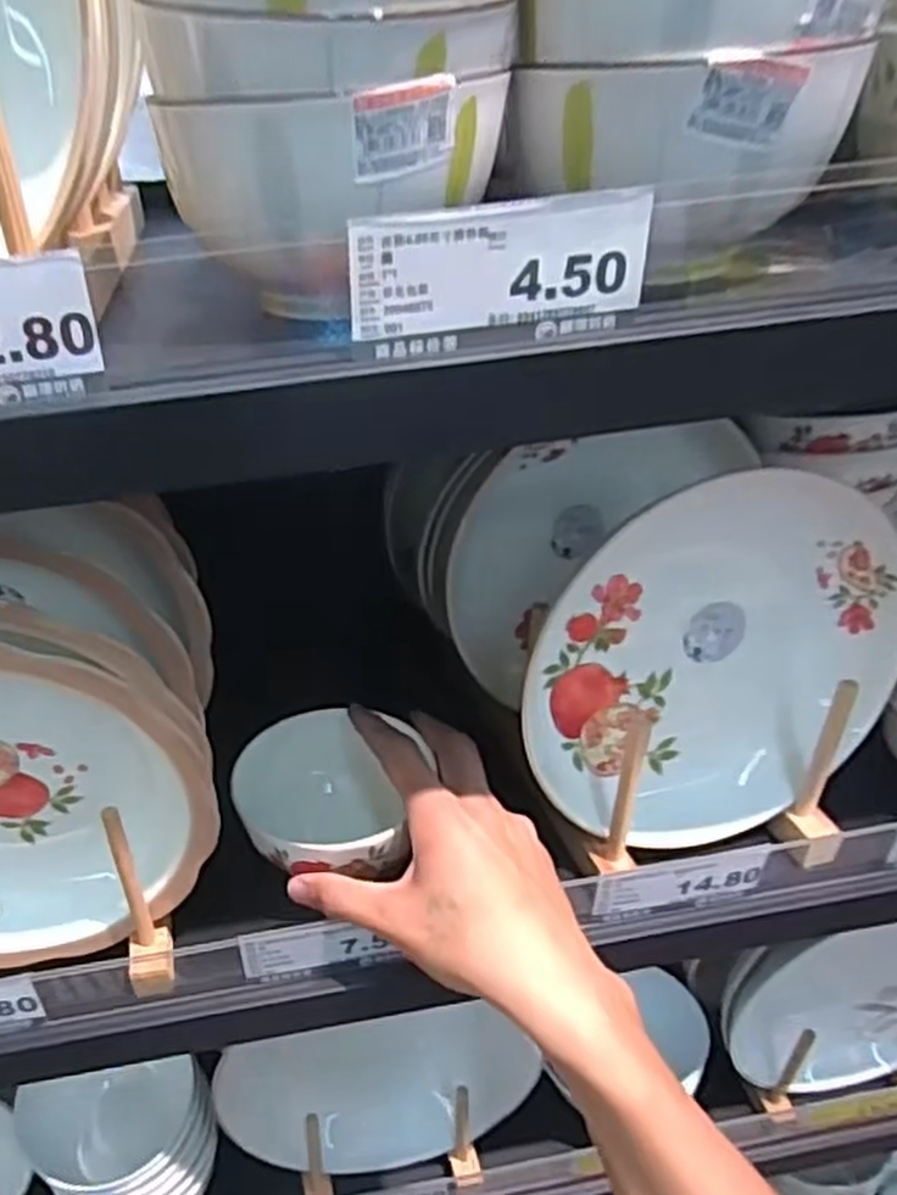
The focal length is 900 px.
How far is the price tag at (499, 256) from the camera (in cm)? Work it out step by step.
Edge pixels: (349, 282), (649, 245)
True span ≈ 9.1 cm
Apparent span = √((649 − 349)² + (282 − 245)²) = 302 px
Depth = focal length × true span ÷ apparent span = 900 × 9.1 ÷ 302 = 27.1 cm
